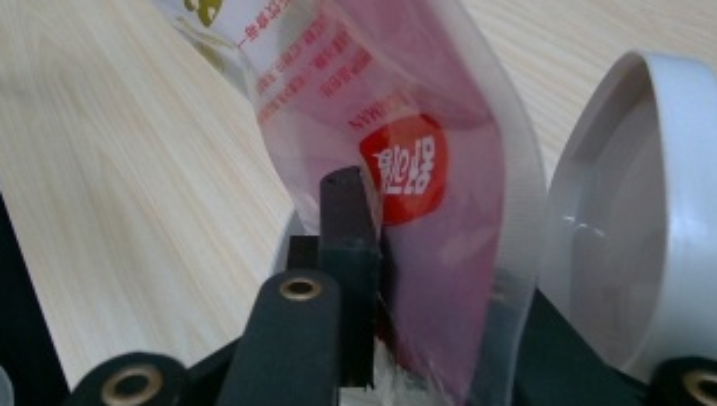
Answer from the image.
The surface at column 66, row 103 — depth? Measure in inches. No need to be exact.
14 in

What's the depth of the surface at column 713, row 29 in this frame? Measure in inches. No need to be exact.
14 in

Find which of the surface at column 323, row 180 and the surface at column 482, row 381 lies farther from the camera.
The surface at column 323, row 180

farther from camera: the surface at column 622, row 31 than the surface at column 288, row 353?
Yes

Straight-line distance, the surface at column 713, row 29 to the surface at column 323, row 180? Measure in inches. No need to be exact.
14 in

